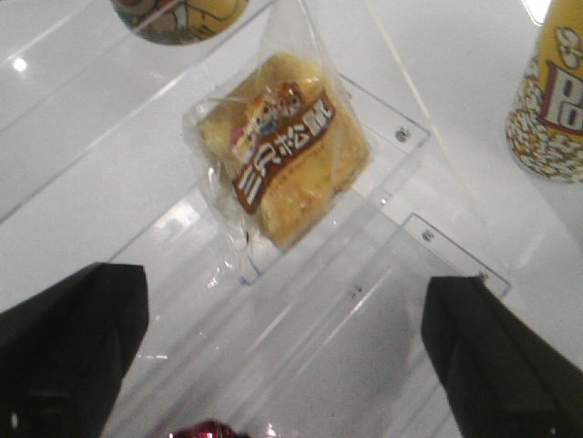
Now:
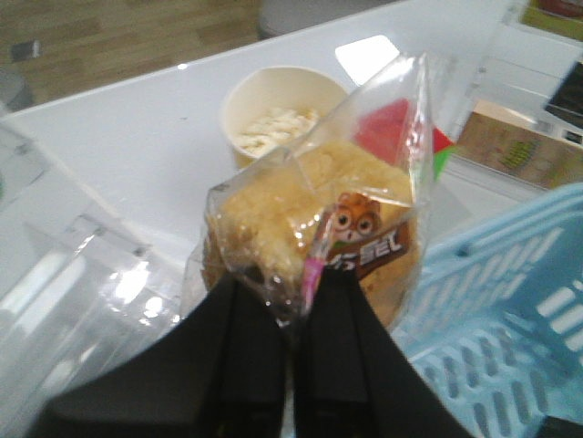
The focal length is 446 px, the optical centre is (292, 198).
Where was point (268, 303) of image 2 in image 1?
moved
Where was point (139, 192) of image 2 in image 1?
[354, 77]
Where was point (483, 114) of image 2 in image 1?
out of view
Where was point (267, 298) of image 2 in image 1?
moved
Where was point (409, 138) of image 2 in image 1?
moved
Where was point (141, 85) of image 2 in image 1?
out of view
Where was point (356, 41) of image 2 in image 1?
out of view
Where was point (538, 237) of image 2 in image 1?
out of view
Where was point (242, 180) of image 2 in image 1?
moved
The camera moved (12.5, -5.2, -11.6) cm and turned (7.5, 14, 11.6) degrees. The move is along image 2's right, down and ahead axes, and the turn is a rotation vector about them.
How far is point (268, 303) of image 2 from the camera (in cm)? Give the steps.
Match in image 1: it moved, so can't triangulate
Depth by eye ≈ 9.8 cm
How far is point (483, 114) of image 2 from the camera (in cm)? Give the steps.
Match in image 1: out of view, so can't triangulate
Depth by eye ≈ 51.7 cm
